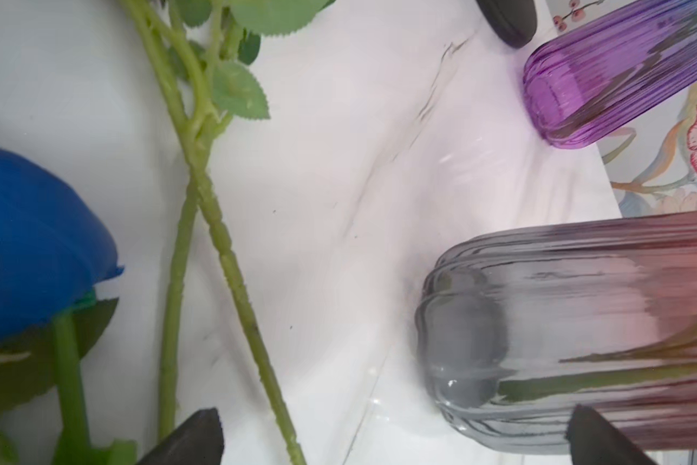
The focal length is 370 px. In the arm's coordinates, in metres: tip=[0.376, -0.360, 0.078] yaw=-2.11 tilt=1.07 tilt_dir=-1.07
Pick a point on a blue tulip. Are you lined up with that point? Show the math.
Blue tulip: pixel (10, 247)
Where the gripper would land if it went straight down: (290, 417)
Error right in the picture ≈ -0.083 m
Error up in the picture ≈ 0.035 m
Picture right, in the arm's axes = (cos(yaw), sin(yaw)) = (cos(-2.11), sin(-2.11)) = (-0.513, -0.858)
Picture up, in the arm's axes = (-sin(yaw), cos(yaw)) = (0.858, -0.513)
Move = error right × picture right + error up × picture up = -0.083 × (-0.513, -0.858) + 0.035 × (0.858, -0.513) = (0.073, 0.053) m
Target = tip + move = (0.376, -0.360) + (0.073, 0.053) = (0.449, -0.307) m
Distance to move = √(0.073² + 0.053²) = 0.090 m
Lined up (within 0.02 m)? 0.090 ≥ 0.02, so no
